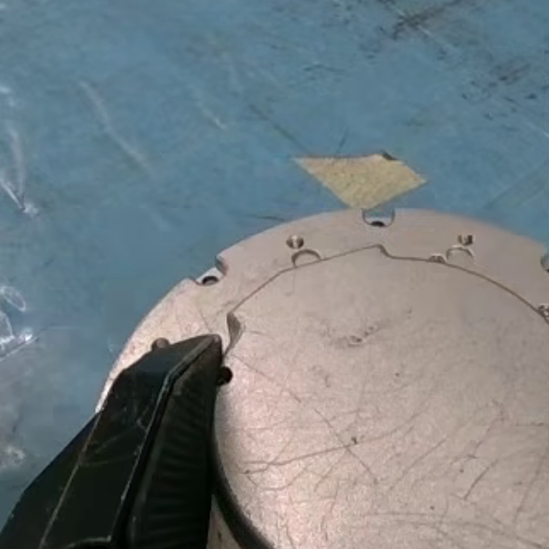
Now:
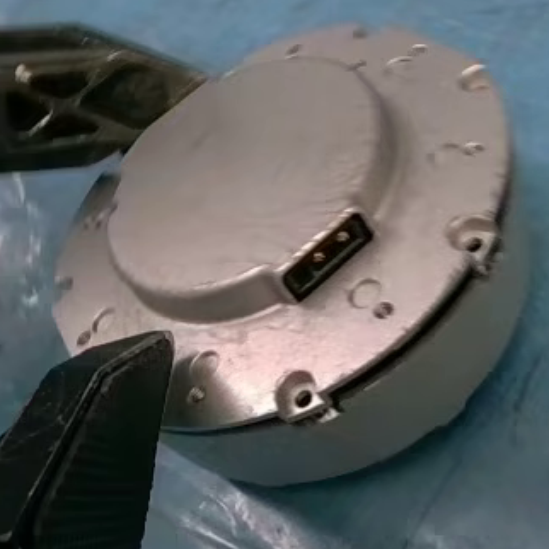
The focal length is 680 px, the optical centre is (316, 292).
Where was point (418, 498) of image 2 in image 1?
out of view
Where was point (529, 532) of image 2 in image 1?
out of view
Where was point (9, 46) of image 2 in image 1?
moved
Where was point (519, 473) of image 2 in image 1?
out of view
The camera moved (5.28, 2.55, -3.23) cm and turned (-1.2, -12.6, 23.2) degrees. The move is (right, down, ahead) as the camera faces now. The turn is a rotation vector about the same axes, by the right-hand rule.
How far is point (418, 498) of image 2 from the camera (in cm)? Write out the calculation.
Match in image 1: out of view, so can't triangulate
Depth ≈ 12.4 cm
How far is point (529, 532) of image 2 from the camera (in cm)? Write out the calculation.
Match in image 1: out of view, so can't triangulate
Depth ≈ 11.5 cm
